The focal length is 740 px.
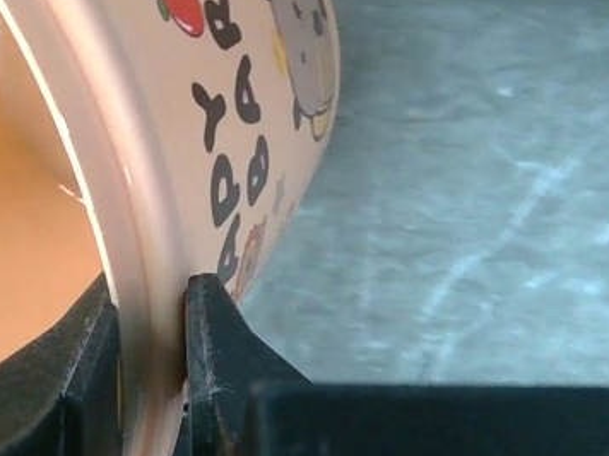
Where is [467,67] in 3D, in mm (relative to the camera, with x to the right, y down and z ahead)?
(85, -86, 409)

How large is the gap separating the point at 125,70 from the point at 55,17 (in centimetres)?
1.5

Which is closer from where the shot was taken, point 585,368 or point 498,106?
point 498,106

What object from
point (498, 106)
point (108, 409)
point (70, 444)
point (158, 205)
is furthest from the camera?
point (498, 106)

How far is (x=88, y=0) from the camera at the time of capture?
0.115m

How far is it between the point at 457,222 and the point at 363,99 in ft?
0.284

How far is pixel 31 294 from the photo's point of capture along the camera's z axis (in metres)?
0.261

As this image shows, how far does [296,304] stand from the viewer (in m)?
0.438

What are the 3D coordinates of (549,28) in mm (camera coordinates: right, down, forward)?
(126, -105, 405)

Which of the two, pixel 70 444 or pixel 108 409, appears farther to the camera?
pixel 108 409

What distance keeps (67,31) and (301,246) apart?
319mm

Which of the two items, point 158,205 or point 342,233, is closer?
point 158,205

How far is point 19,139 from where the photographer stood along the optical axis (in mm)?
296

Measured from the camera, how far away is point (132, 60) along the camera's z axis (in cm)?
12.5

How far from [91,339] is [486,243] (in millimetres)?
354

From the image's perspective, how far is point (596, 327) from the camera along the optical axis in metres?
0.446

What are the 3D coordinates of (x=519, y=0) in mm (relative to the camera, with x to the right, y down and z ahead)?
(110, -119, 401)

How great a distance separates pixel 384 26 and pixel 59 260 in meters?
0.222

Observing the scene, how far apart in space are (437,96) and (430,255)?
8.9 centimetres

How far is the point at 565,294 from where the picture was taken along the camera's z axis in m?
0.441

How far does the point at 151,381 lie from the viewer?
137 mm

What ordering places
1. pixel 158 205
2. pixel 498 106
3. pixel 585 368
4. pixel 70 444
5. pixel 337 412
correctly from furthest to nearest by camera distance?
pixel 585 368 → pixel 498 106 → pixel 158 205 → pixel 70 444 → pixel 337 412

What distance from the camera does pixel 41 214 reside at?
28.5cm
